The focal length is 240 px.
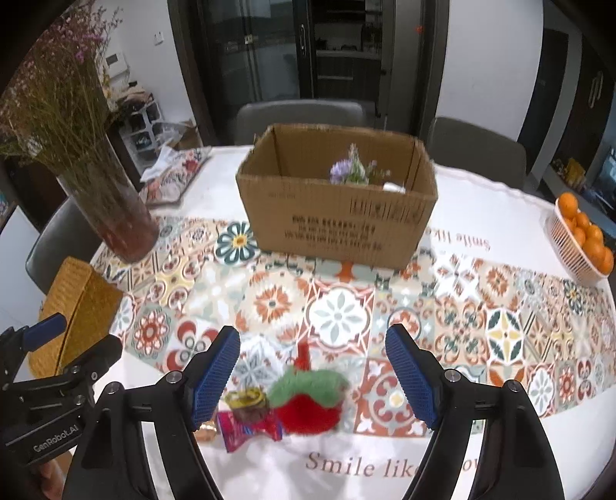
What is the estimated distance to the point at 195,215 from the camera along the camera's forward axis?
0.446 meters

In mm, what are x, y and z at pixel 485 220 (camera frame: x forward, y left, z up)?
(402, -371, 94)

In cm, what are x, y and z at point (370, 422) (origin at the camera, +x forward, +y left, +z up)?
(23.0, -6.9, -18.7)

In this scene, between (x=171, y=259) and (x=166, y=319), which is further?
(x=171, y=259)

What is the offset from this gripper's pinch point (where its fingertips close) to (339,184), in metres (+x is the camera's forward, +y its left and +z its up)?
(0.104, -0.028, 0.119)

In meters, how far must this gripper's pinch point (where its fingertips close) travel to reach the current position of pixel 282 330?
0.185

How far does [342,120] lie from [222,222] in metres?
0.394

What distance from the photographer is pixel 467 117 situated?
0.938 metres

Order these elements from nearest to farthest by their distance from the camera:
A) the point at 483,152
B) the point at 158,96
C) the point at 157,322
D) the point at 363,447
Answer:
the point at 363,447, the point at 157,322, the point at 483,152, the point at 158,96

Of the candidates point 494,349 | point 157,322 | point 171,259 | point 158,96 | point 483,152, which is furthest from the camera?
point 158,96

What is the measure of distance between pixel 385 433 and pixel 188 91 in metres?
1.881

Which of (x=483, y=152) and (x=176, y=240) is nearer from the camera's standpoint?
(x=176, y=240)

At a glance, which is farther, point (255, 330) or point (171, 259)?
point (171, 259)

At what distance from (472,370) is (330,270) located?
0.259 metres

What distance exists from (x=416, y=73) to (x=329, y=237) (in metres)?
1.455

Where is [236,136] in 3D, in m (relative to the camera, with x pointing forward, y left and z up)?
(0.591, 0.219, 0.373)

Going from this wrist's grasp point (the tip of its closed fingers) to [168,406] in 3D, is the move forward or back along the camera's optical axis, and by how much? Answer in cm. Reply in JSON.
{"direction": "back", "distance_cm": 7.2}

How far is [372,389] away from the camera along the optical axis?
25.4 cm

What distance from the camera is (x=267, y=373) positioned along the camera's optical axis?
0.893 feet

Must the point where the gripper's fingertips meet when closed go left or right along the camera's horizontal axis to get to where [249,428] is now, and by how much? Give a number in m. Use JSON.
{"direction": "left", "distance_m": 0.068}

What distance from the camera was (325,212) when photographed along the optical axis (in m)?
0.272

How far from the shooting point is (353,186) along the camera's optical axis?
232 millimetres

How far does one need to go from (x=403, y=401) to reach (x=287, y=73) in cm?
161.2

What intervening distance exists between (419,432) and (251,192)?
1.176ft

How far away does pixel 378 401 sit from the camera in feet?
0.803

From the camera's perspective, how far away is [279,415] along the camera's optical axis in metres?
0.214

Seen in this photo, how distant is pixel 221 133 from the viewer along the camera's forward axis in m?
1.541
